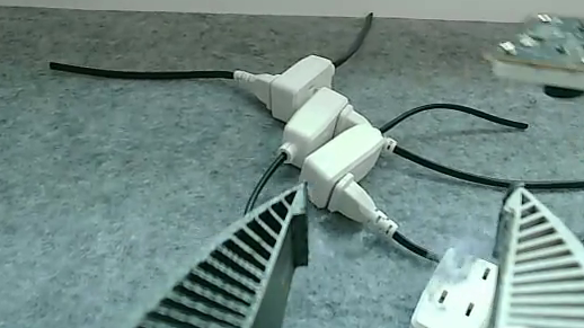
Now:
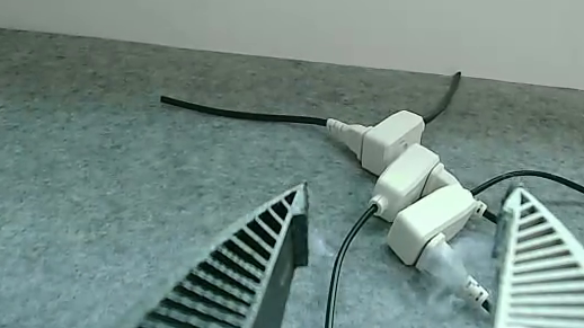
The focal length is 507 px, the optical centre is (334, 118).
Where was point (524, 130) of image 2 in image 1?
[435, 65]
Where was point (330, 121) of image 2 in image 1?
[237, 72]
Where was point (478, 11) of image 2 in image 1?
out of view
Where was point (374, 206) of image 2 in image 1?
[283, 154]
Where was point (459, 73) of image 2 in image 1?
[371, 14]
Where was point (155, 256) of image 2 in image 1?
[50, 232]
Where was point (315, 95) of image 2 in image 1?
[222, 48]
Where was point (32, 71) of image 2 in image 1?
out of view
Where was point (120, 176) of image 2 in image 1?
[7, 152]
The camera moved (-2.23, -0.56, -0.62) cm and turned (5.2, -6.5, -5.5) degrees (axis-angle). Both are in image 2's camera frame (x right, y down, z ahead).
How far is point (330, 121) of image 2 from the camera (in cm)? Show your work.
In image 1: (237, 72)
Lens distortion: small
With the camera's turn undone = (237, 72) rotated by (-5.2, 6.5, 5.5) degrees = (298, 112)
Parallax in x = 298 - 330 = -32 px
Pixels from centre = 298 - 334 = -36 px
Depth = (focal length * move right - pixels from centre * move ahead) / parallax = (507 * (-2.23) - (-36) * (-0.62)) / (-32) = (-1130.61 - 22.32) / (-32) = -1152.93 / (-32) = 36.0 cm
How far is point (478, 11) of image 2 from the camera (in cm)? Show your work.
In image 1: out of view, so can't triangulate
Estimated depth ≈ 45.0 cm
